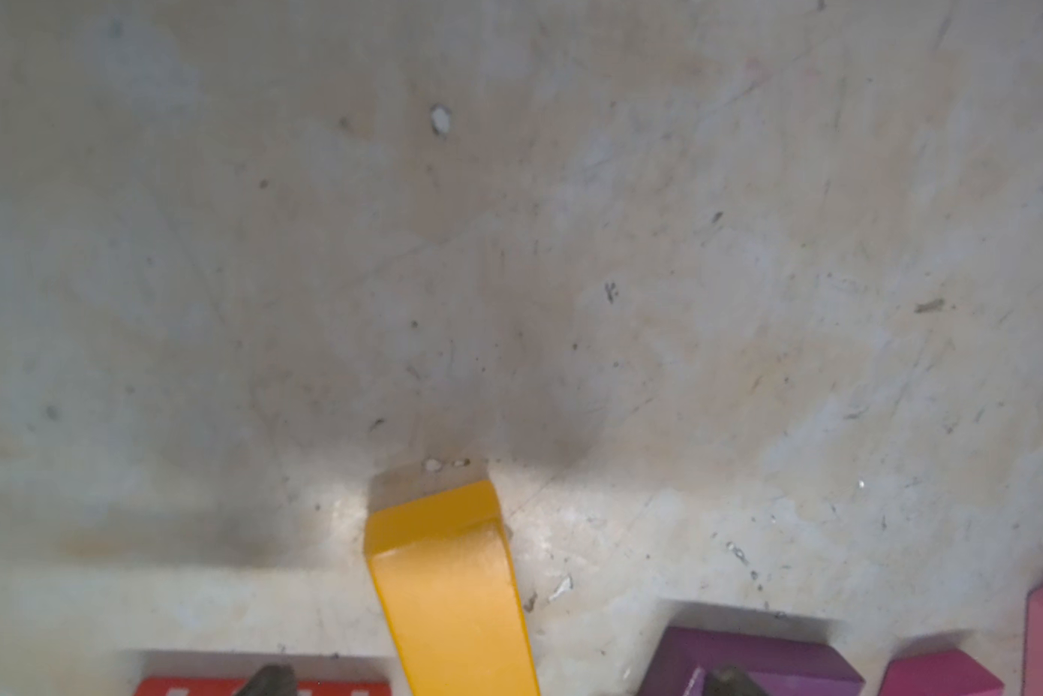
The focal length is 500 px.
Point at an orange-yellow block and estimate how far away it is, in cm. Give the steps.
Position in the image: (435, 545)
Edge pixels: (394, 642), (520, 604)
Span in pixels = √((520 − 394)² + (642 − 604)²) = 132 px
True span ≈ 2.7 cm
Depth = focal length × true span / span in pixels = 500 × 2.7 / 132 = 10.2 cm
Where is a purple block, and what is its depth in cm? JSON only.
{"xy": [806, 676], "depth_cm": 13.7}
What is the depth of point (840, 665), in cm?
14.3
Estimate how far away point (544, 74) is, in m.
0.087
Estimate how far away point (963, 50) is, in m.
0.101
